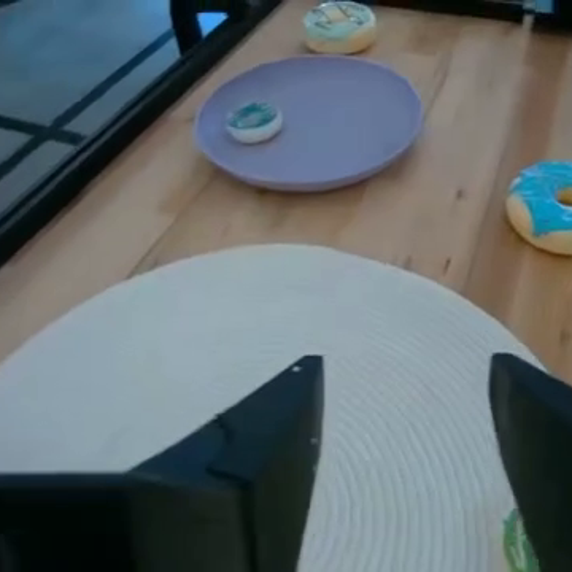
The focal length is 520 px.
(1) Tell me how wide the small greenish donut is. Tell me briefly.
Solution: To grasp the small greenish donut, the gripper must open about 0.047 m.
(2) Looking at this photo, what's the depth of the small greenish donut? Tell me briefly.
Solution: The small greenish donut lies at roughly 0.450 m from the camera.
